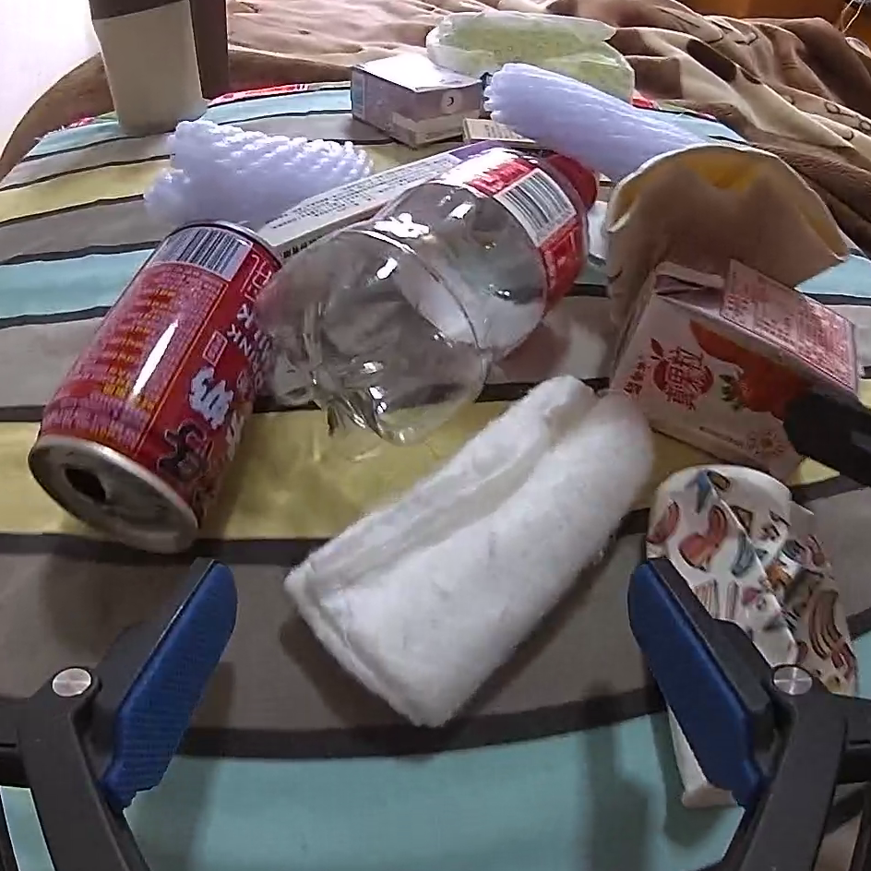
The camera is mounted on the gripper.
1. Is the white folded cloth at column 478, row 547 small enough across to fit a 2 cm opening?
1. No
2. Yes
1
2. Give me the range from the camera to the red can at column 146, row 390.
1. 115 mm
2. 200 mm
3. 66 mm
1
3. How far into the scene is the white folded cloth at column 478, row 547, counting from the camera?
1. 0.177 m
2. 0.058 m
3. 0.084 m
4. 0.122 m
4
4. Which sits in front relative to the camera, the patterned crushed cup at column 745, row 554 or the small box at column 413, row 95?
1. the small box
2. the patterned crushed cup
2
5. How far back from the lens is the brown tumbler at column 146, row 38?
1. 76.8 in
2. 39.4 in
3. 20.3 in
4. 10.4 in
4
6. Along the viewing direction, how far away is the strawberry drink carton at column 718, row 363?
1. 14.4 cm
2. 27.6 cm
1
